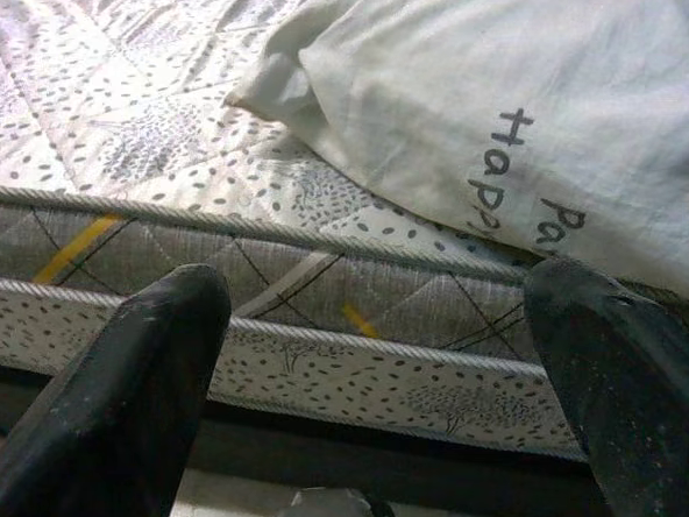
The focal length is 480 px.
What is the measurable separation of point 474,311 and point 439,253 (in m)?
0.04

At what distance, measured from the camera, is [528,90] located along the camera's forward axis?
23.5cm

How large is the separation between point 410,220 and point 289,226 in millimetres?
83

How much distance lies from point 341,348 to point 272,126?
7.40 inches

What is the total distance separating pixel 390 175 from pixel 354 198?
0.119ft

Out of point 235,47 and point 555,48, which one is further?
point 235,47

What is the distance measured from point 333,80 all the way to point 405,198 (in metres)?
0.09

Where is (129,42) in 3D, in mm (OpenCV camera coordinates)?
(-215, -217, 478)

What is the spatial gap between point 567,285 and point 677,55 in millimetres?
187

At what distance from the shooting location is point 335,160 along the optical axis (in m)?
0.34

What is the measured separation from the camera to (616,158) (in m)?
0.21

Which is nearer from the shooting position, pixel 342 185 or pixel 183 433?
pixel 183 433

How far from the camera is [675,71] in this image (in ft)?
0.67

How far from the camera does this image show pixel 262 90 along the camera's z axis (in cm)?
32.5

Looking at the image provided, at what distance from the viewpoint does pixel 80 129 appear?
371mm

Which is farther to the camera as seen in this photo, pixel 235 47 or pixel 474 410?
pixel 235 47

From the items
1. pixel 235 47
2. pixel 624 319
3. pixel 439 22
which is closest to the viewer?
pixel 624 319

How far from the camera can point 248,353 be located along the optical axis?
36.3cm

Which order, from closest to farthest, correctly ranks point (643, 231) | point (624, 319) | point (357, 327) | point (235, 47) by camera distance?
point (624, 319) < point (643, 231) < point (357, 327) < point (235, 47)

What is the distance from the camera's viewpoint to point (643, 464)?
64mm

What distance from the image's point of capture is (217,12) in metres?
0.54

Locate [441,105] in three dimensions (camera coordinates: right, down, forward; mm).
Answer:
(54, -85, 263)

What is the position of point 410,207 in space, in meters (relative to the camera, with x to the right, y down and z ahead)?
(0.044, -0.034, 0.318)
